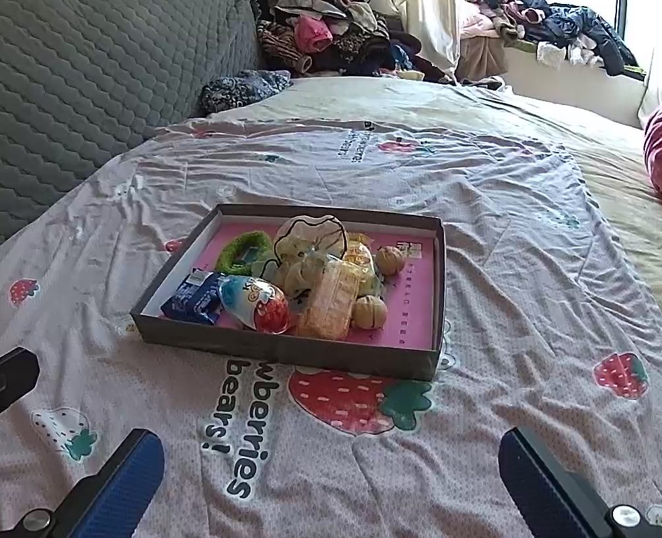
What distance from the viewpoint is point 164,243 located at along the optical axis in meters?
0.53

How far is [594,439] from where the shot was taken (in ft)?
0.85

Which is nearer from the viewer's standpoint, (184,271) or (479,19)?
(184,271)

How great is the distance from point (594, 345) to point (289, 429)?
313mm

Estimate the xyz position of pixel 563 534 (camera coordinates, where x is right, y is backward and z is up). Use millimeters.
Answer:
(51, -64, -56)

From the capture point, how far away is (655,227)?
55.6cm

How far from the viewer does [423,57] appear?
2.12m

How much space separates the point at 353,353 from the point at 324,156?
495 mm

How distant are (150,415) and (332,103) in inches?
43.29

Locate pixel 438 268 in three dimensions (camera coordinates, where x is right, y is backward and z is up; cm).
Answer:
(11.9, -44.1, 0.2)

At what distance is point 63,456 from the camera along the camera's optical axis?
248 mm

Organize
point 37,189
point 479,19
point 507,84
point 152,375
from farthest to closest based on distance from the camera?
1. point 507,84
2. point 479,19
3. point 37,189
4. point 152,375

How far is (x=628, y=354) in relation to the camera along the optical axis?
32.8 cm

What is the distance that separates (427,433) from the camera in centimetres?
29.0

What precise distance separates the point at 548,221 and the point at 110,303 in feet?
1.99

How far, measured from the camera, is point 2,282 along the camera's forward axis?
1.505 feet

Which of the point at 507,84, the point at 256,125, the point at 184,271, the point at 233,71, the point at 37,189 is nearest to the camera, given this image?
the point at 184,271

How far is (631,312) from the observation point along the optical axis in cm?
38.3

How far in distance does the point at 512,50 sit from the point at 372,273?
258.7cm

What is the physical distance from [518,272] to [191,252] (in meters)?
0.40

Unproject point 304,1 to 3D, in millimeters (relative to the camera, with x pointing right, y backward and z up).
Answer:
(-132, -1699, 1337)

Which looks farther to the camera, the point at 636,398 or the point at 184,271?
the point at 184,271

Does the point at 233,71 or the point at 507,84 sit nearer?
the point at 233,71
